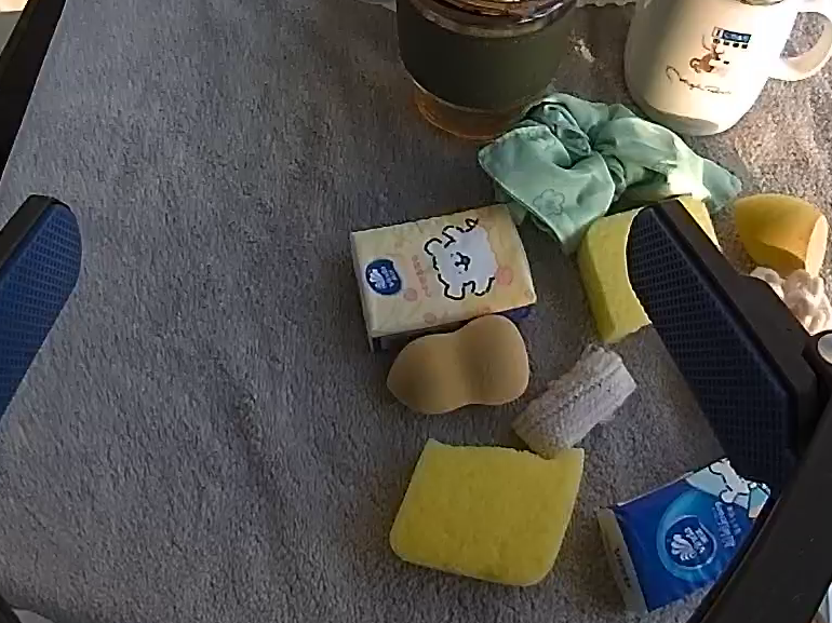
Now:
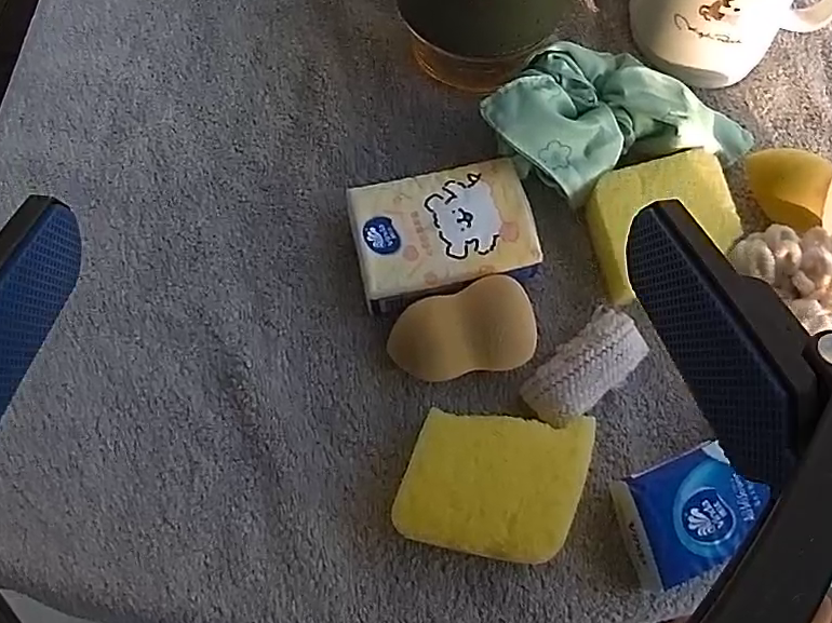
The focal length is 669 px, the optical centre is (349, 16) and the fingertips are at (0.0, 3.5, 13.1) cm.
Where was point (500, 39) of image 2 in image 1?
[498, 92]
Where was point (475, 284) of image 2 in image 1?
[472, 323]
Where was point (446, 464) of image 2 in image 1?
[442, 492]
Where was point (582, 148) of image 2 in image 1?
[575, 196]
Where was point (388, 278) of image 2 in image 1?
[389, 317]
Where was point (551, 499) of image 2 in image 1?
[540, 526]
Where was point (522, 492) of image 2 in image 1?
[513, 519]
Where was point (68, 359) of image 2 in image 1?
[80, 389]
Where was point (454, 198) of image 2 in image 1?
[452, 242]
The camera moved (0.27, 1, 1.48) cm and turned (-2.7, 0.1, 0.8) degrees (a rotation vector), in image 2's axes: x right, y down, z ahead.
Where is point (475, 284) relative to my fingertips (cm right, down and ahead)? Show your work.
Same point in image 1: (472, 323)
Lens distortion: too large to triangulate
Estimated depth ~ 24.6 cm
Right of the camera ~ 5.0 cm
Down from the camera ~ 10.6 cm
From the fingertips = (right, down, depth) - fingertips = (5.0, 10.6, 24.6) - (0.0, 3.5, 13.1) = (5.0, 7.1, 11.5) cm
Between the fingers? no
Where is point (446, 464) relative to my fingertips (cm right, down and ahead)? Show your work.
Same point in image 1: (442, 492)
Lens distortion: too large to triangulate
Estimated depth ~ 20.0 cm
Right of the camera ~ 3.5 cm
Down from the camera ~ 16.2 cm
From the fingertips = (right, down, depth) - fingertips = (3.5, 16.2, 20.0) - (0.0, 3.5, 13.1) = (3.5, 12.7, 6.9) cm
Between the fingers? no
